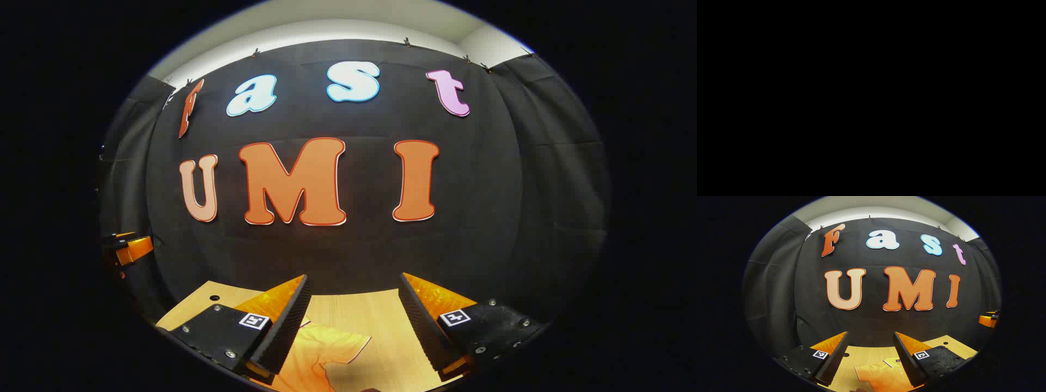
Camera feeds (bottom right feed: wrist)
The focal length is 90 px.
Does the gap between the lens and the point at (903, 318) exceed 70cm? no
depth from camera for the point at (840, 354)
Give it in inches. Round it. about 3in
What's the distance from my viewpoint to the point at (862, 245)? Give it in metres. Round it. about 0.54m
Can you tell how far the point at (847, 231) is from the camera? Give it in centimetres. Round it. about 54cm
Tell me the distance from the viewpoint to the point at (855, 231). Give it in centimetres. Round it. about 54cm
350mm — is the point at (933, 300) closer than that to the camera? no
